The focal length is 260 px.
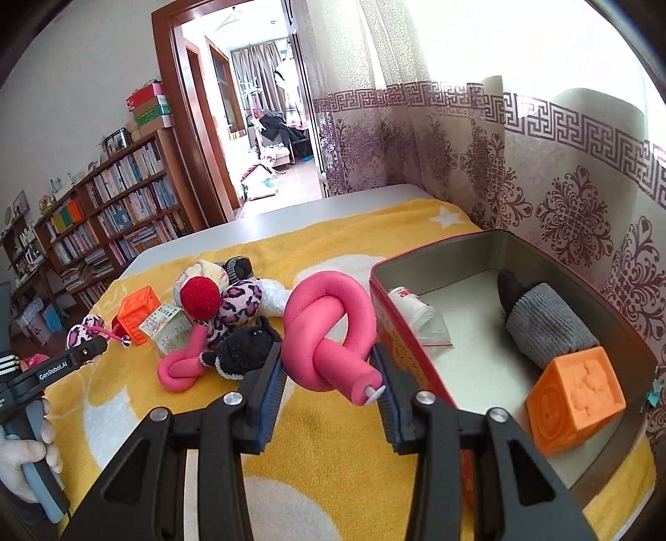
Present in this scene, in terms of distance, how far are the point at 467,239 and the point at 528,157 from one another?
13.8 centimetres

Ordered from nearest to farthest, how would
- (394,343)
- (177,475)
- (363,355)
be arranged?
(177,475), (363,355), (394,343)

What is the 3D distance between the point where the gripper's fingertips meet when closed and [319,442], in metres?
0.082

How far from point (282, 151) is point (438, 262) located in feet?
14.106

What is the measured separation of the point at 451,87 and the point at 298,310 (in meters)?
0.431

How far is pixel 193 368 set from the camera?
206 millimetres

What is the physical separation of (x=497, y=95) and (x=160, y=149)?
1.606 metres

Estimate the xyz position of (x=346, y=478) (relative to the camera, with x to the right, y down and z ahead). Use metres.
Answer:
(0.012, 0.128, 0.132)

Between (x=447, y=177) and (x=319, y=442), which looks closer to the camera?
(x=319, y=442)

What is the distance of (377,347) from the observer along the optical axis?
4.25 inches

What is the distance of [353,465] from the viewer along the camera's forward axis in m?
0.139

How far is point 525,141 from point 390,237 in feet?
0.784

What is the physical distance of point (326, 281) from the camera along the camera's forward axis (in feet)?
0.411

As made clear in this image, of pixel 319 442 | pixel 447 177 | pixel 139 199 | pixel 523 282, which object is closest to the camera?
pixel 319 442

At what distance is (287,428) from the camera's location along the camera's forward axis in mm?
171

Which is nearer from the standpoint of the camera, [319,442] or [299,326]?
[299,326]

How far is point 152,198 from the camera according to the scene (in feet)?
4.298

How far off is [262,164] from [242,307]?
3.308 m

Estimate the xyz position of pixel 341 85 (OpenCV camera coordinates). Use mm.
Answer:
(29, -460, 460)

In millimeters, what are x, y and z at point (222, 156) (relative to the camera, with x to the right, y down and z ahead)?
(-1108, -1335, 2255)

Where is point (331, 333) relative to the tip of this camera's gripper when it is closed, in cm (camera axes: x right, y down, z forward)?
(0.2, 1.1, 11.1)

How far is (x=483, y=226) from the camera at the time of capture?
0.426 m

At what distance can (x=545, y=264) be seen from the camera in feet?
0.607

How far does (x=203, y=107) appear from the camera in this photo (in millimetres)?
1883

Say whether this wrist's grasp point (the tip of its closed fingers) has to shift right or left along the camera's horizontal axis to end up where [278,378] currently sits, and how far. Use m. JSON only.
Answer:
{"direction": "left", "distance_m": 0.021}

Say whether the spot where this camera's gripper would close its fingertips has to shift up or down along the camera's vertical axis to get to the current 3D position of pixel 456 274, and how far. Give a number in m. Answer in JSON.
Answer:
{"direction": "up", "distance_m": 0.048}

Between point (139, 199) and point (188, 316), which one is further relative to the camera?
point (139, 199)
